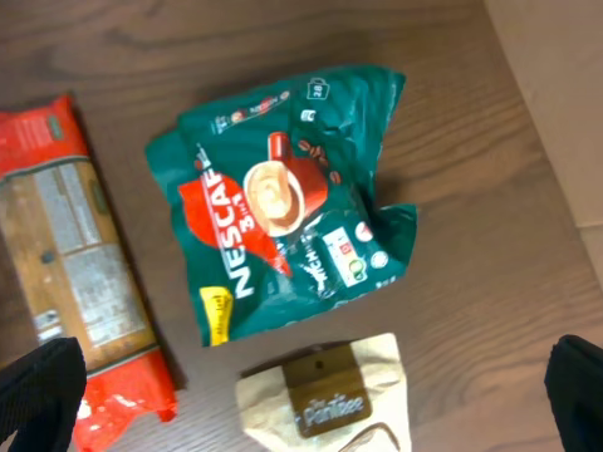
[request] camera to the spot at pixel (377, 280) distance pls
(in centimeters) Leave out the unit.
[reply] 31.6
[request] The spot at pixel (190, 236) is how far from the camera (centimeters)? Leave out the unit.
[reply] 38.0
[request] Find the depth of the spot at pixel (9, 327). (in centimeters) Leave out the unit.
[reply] 37.9
